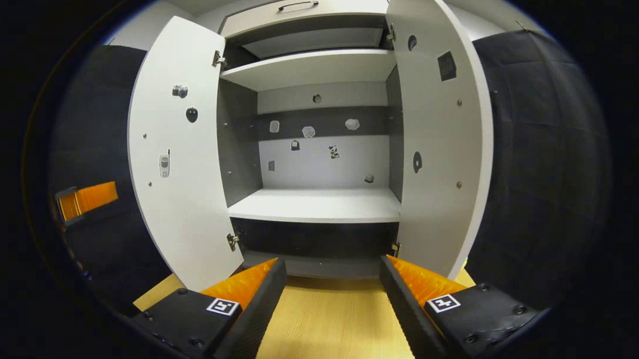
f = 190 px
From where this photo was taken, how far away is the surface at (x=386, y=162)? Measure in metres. Approximately 0.632 metres.
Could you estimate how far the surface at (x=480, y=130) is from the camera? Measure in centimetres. 11.1 centimetres.
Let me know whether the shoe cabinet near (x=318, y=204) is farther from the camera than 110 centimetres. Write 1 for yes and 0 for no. 0
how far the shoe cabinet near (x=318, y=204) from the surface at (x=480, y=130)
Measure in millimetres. ~452 millimetres
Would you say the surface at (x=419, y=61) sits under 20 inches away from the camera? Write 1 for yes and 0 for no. 1
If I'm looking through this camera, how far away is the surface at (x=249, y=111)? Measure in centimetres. It's 61.1 centimetres away.
